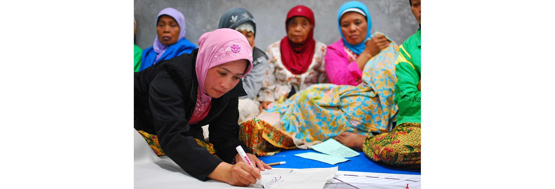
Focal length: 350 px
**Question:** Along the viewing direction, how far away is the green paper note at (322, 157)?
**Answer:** 1.59 m.

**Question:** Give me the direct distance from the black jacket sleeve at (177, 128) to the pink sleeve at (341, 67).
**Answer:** 1.47 m.

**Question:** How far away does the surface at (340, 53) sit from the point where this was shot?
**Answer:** 2.42 m.

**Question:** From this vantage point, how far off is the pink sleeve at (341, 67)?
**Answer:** 2.32 m.

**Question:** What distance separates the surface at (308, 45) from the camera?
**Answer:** 2.64 m.

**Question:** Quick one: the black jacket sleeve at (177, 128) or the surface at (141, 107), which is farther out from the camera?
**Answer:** The surface at (141, 107).

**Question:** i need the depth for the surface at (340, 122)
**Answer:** 1.89 m.

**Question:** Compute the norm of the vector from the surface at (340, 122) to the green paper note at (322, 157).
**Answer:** 0.35 m.

